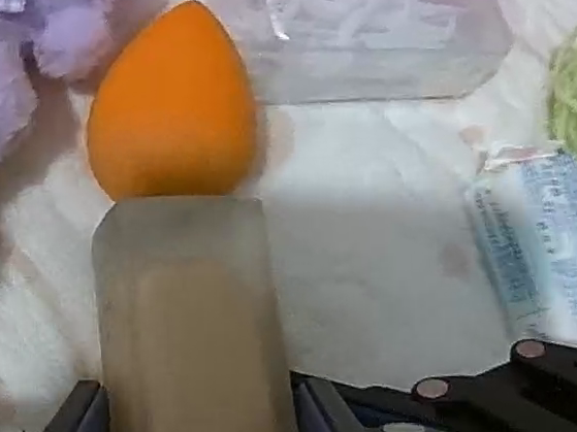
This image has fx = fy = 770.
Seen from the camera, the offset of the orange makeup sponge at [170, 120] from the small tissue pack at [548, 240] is 10.8 cm left, 2.8 cm up and 4.3 cm back.
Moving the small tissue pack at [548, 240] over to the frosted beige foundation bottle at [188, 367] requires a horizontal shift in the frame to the left.
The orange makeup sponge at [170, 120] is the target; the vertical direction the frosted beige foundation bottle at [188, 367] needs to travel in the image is up.
